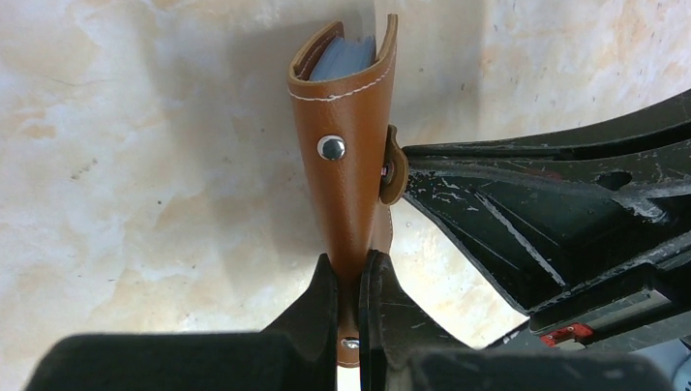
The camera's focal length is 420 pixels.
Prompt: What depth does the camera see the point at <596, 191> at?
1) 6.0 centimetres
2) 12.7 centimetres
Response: 2

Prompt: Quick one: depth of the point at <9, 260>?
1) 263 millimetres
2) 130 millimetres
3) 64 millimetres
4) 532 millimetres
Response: 2

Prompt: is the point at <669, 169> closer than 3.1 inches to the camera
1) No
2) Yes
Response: 1

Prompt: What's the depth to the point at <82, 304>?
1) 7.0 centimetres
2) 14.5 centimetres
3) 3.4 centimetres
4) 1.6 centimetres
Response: 2

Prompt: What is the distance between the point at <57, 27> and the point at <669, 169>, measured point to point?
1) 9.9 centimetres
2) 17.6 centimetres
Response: 2

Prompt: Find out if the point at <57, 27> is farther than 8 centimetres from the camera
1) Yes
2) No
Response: 1

